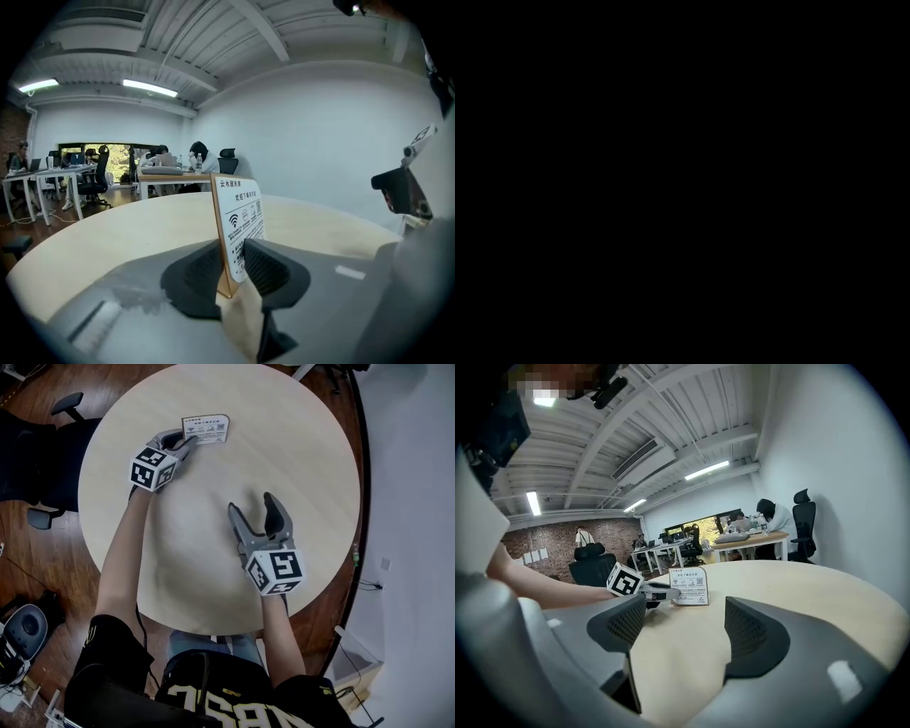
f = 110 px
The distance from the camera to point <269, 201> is 48 cm.
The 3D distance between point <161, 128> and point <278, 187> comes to 369 cm.
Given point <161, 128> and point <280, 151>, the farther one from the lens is point <161, 128>.
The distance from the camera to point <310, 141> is 109 cm.
